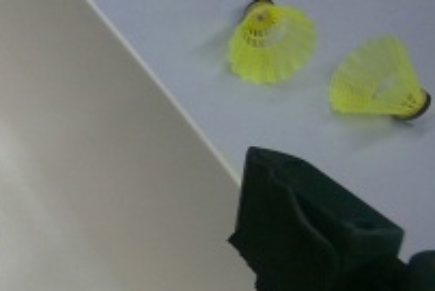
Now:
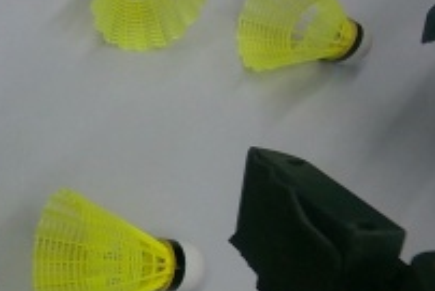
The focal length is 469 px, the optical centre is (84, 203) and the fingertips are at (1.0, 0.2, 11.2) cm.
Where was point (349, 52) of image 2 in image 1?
[418, 114]
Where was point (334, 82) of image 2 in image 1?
[403, 136]
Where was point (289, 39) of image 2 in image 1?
[370, 97]
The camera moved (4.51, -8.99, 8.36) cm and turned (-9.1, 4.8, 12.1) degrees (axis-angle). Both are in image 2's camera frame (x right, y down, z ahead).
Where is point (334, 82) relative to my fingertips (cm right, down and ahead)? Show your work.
In image 1: (403, 136)
Lens distortion: small
Without the rotation = (403, 136) rotated by (9.1, -4.8, -12.1) degrees = (333, 1)
Parallax in y = 1 - 82 = -81 px
Pixels from centre = 1 - 203 = -202 px
Depth = (focal length * move down - pixels from centre * move ahead) / parallax = (469 * (-8.99) - (-202) * 8.36) / (-81) = (-4216.31 - (-1688.72)) / (-81) = -2527.59 / (-81) = 31.2 cm
Right of the camera ≈ 16.8 cm
Down from the camera ≈ -8.1 cm
Offset = (right, down, depth) - fingertips = (16.8, -8.1, 31.2) - (1.0, 0.2, 11.2) = (15.8, -8.3, 20.0) cm
Would the fingertips close on that exact spot? no
